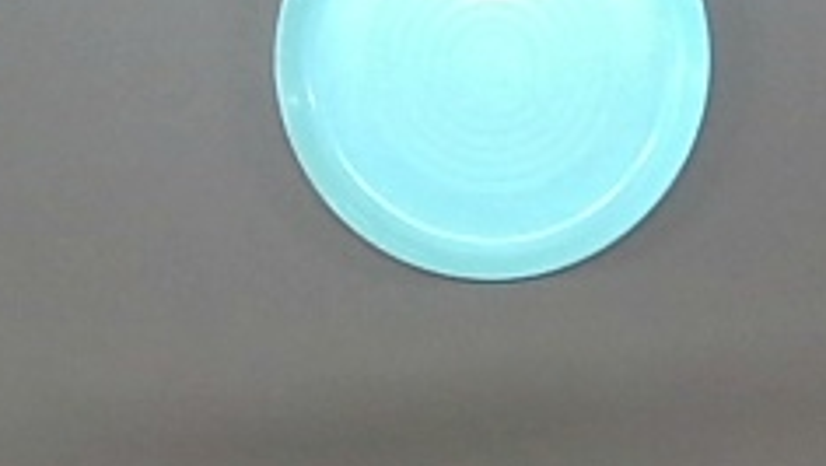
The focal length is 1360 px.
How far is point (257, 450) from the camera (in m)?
0.615
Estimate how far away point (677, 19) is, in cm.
58.0
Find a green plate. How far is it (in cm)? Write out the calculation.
Location: (495, 54)
Edge pixels: (274, 61), (712, 61)
Size in the image = 712 − 274 = 438 px
Actual size ≈ 18.7 cm
Distance = focal length × actual size / size in the image = 1360 × 18.7 / 438 = 58.1 cm
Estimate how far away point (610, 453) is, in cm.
61.4
